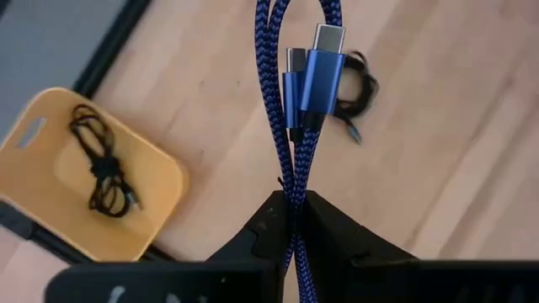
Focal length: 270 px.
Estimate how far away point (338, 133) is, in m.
0.387
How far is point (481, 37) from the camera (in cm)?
38.3
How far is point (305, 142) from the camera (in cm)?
9.3
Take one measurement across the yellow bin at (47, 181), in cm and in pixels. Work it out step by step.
True span ≈ 15.5 cm
Edge pixels: (50, 230), (123, 125)
Span in the image = √((123 - 50)² + (230 - 125)²) = 128 px
